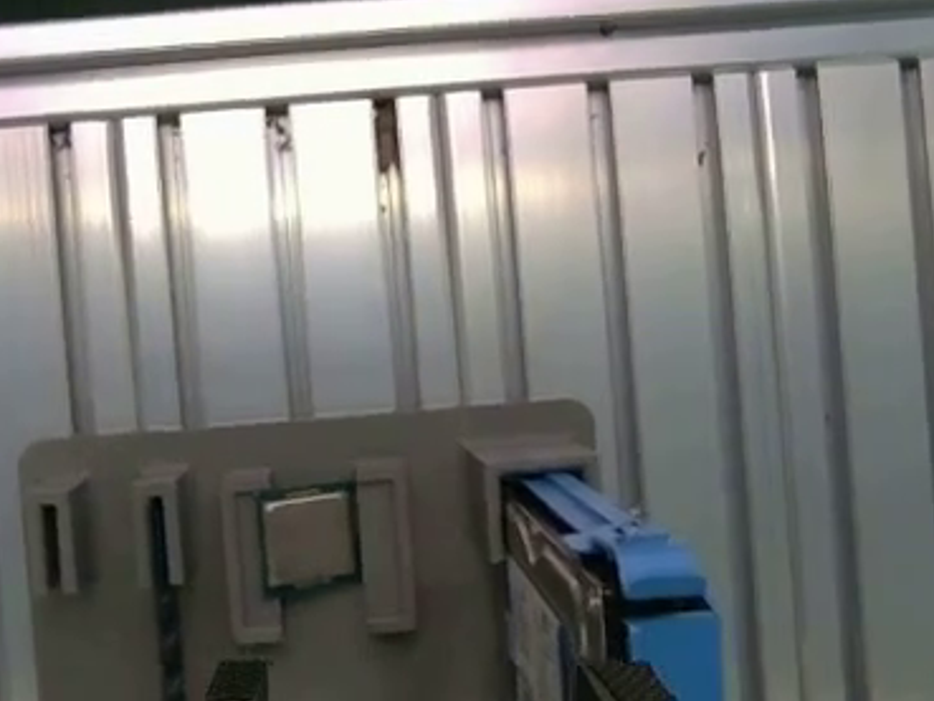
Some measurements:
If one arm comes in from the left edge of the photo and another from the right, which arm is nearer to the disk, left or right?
right
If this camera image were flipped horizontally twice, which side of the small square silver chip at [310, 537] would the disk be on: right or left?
right
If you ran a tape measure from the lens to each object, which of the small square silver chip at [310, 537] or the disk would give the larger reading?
the small square silver chip
